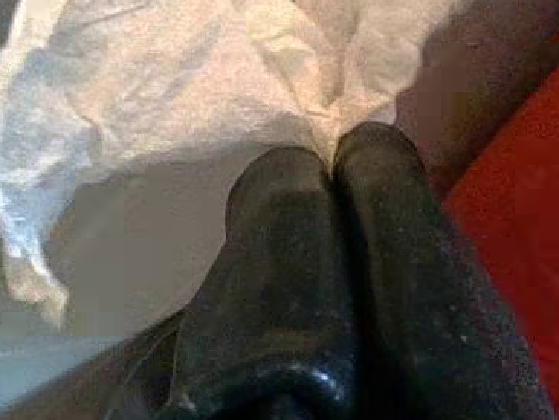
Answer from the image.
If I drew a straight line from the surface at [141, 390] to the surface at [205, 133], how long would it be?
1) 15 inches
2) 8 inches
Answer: 1) 15 inches
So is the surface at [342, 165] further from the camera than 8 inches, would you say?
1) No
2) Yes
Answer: 1) No
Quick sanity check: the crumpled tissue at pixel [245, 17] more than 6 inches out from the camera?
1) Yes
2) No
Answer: 2) No
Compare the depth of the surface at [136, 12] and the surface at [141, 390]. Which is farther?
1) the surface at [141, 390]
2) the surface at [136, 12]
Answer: 1) the surface at [141, 390]
